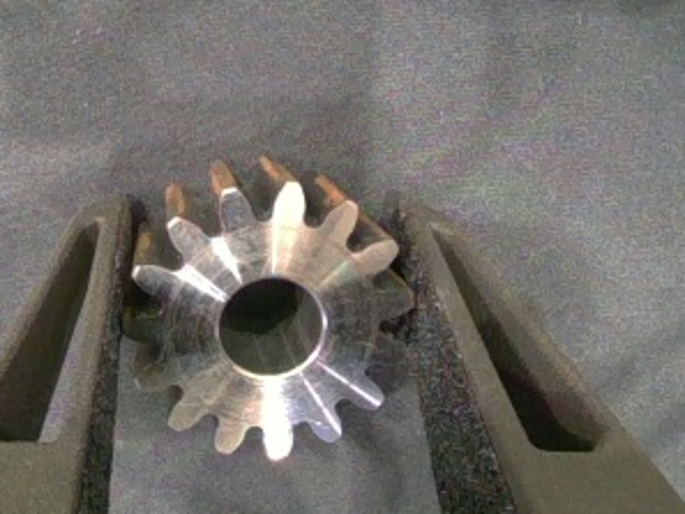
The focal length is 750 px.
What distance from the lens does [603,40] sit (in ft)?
0.436

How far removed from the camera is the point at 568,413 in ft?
0.292

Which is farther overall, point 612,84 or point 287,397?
point 612,84

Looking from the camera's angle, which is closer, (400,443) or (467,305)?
(467,305)

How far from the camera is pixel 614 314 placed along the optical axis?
5.88 inches

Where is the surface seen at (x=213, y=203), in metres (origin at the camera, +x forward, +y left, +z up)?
(0.121, 0.021, 0.009)

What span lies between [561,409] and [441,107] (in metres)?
0.058

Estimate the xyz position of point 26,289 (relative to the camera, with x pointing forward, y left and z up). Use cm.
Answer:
(11.9, 5.3, -0.6)

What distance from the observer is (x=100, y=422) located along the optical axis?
83mm

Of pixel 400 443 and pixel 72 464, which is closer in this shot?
pixel 72 464

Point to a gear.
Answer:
(264, 330)

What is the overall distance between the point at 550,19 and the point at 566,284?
0.047 meters

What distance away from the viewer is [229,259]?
0.351ft

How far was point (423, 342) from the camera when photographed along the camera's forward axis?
115 millimetres

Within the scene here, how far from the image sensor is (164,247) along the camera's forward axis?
0.115m

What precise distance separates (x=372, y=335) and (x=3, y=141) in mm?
65

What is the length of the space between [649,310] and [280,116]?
79 millimetres

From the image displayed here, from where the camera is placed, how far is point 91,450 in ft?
0.246
